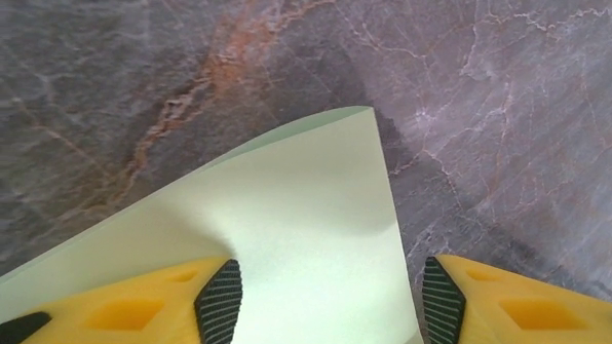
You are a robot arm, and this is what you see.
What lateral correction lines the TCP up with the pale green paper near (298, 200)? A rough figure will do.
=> 7 mm left
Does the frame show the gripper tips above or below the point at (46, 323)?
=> above
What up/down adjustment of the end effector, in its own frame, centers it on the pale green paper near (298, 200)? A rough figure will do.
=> 15 mm up
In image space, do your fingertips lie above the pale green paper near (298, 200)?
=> no
